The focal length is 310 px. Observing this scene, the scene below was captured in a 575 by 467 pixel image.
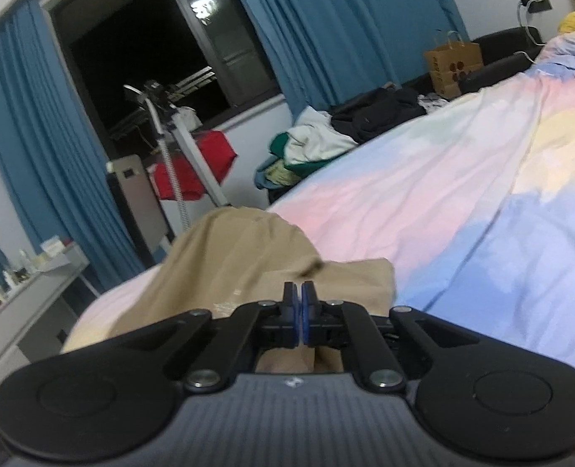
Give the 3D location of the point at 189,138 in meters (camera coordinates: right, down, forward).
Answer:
(-0.362, -0.346, 1.064)

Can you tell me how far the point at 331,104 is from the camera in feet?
5.12

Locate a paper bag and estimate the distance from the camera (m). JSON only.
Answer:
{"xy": [452, 64], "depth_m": 1.336}

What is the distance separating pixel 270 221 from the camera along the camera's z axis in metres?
0.40

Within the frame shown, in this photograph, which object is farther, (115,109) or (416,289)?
(115,109)

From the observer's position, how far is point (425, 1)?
141.4 cm

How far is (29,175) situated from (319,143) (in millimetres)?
1744

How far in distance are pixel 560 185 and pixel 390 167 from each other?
0.29 m

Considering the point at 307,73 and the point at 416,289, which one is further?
the point at 307,73

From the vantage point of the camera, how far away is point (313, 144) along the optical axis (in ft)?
3.87

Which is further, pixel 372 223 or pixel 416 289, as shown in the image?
pixel 372 223

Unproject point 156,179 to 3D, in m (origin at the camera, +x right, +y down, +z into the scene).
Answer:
(-0.582, -0.233, 1.277)

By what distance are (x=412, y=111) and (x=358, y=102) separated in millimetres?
229

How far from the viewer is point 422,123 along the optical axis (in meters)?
0.58

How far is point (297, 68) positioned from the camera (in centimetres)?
145.8

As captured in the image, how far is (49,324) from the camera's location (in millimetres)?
1388

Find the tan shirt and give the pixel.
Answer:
[240, 265]

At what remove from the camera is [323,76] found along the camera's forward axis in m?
1.51

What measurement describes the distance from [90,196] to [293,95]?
128.6cm
